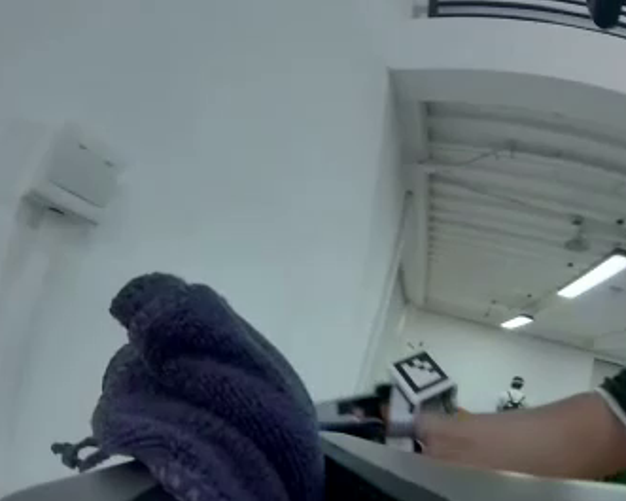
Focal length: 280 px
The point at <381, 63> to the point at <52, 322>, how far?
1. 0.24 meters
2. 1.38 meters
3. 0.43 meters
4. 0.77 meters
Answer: 2
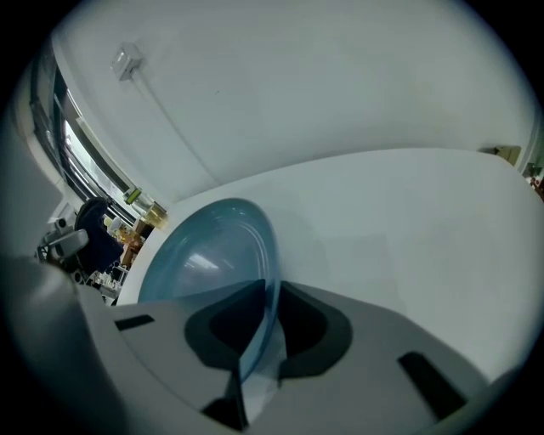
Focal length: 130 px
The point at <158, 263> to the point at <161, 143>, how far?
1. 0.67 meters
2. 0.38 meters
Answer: 2
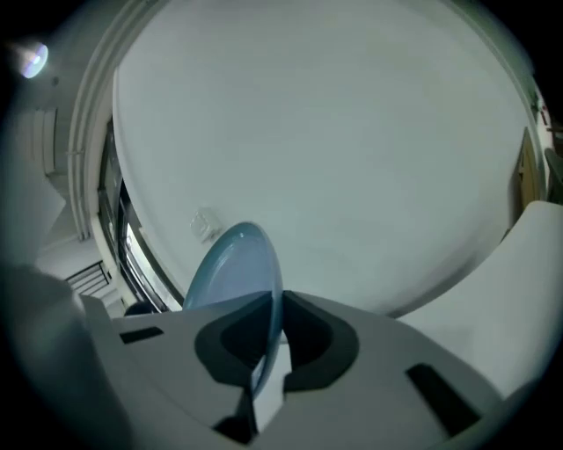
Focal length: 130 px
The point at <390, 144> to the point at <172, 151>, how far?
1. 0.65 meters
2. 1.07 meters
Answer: 1
